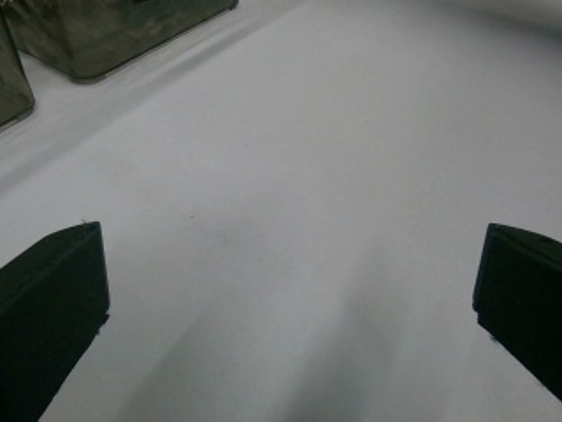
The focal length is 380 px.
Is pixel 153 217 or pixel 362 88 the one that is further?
pixel 362 88

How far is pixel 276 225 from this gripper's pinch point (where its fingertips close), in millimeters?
46

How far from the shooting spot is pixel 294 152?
0.624ft

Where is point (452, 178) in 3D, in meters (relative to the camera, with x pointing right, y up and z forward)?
(0.087, 0.016, 0.199)

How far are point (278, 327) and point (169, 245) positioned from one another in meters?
0.052

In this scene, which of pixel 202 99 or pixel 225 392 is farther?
pixel 202 99

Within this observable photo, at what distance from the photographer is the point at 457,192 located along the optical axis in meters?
0.192

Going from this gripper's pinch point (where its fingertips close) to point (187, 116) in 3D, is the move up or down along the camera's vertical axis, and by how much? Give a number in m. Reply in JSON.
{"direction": "up", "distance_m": 0.056}

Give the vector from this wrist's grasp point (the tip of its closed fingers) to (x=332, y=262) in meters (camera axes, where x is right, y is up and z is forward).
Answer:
(0.018, -0.013, 0.039)

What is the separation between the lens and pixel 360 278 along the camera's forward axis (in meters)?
0.151

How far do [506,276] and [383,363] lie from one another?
0.067m

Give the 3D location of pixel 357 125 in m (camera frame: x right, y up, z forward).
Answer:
(0.042, 0.047, 0.213)

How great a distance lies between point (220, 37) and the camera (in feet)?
0.818

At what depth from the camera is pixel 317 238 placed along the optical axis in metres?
0.159

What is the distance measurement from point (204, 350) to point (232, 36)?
21.0cm

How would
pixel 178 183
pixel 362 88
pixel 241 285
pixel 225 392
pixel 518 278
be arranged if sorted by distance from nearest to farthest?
pixel 518 278, pixel 225 392, pixel 241 285, pixel 178 183, pixel 362 88

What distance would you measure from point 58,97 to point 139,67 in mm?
49

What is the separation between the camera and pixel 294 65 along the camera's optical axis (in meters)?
0.242

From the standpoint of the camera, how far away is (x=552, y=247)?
7.4 cm

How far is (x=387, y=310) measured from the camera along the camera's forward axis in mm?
144

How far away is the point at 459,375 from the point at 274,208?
0.091 m

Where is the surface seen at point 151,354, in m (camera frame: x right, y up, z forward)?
(-0.041, -0.045, 0.118)

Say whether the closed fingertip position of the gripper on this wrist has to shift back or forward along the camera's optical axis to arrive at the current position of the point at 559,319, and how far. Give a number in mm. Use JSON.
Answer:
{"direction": "back", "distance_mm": 46}

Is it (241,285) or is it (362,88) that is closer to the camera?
(241,285)

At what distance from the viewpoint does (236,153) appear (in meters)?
0.183

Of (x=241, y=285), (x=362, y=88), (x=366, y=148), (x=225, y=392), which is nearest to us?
(x=225, y=392)

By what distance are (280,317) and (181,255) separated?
43 millimetres
